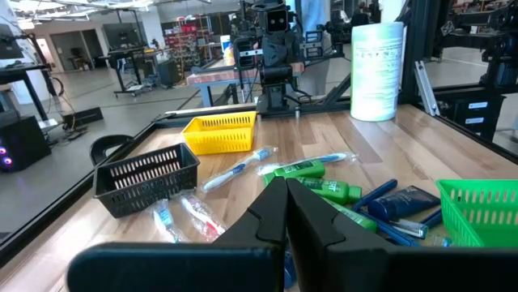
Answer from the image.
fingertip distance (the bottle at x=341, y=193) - 27 centimeters
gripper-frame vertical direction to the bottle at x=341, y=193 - down
